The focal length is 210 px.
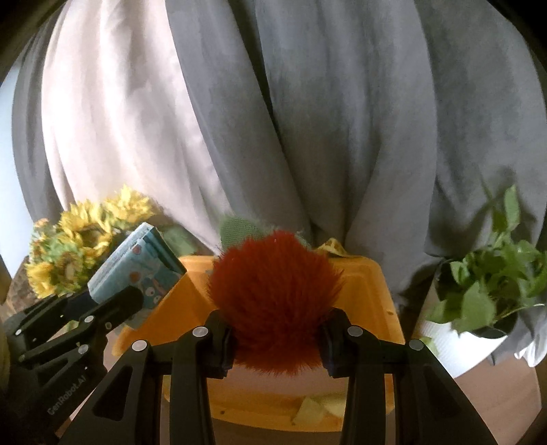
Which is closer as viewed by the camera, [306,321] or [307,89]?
[306,321]

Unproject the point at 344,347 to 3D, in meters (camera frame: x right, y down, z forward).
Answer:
(0.027, 0.044, 0.071)

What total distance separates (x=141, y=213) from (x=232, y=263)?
0.246 meters

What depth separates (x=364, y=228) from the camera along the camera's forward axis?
0.249m

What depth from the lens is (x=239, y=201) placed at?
1.175 feet

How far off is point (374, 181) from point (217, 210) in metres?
0.259

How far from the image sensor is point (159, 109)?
0.817 feet

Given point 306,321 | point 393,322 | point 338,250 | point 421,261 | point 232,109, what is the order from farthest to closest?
point 421,261 → point 338,250 → point 232,109 → point 393,322 → point 306,321

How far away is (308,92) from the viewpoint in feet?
0.624

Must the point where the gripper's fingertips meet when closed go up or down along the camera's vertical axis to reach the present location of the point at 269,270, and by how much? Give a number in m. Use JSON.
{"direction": "up", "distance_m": 0.022}

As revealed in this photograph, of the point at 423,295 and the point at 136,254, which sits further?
the point at 423,295

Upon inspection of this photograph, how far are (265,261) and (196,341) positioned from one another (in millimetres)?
43

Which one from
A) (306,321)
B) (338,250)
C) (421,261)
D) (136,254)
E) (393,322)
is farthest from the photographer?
(421,261)

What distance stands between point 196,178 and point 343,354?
1.071ft

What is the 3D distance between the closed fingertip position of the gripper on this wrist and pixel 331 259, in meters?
0.154

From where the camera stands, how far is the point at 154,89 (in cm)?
23.2

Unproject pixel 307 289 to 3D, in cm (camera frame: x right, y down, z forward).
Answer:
(1.2, 2.2, 8.1)

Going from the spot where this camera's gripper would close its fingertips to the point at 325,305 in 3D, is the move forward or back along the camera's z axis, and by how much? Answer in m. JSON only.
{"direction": "back", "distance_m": 0.046}

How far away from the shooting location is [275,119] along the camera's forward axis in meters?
0.216

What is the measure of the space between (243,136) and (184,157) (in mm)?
138

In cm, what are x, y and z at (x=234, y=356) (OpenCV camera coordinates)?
(-1.8, 5.0, 7.5)

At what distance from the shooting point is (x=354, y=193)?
26.3 cm

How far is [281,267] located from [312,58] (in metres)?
0.226

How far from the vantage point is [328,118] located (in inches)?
8.30

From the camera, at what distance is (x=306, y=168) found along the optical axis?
0.245m

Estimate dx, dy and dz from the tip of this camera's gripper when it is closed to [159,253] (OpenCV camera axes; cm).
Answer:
(-8.8, -2.3, 1.0)
